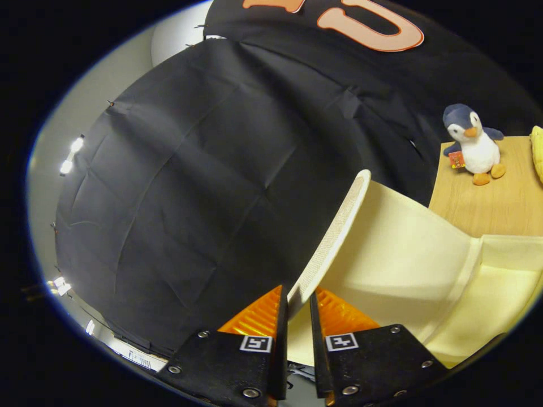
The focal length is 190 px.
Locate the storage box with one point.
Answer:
[436, 254]

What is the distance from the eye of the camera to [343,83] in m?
0.560

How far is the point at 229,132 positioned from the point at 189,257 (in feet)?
1.701

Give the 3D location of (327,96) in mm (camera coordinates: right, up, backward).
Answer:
(205, 502, -609)

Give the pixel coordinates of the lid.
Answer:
[332, 237]

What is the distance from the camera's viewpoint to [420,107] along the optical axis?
19.70 inches

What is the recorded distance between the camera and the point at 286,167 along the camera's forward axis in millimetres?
648

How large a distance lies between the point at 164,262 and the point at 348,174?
81.2 centimetres

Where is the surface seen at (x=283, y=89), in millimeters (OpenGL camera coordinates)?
(28, 532, -621)

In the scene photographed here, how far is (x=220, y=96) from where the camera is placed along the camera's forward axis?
59.5 centimetres

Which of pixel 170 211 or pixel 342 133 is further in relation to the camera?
pixel 342 133

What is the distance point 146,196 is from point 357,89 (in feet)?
3.020

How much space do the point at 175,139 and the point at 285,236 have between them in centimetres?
57.3

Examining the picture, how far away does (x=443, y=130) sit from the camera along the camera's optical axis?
0.515m

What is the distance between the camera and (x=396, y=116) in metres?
0.566

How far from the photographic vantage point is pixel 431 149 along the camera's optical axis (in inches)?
23.83

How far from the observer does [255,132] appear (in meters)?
0.627

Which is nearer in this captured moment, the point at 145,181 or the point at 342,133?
the point at 145,181
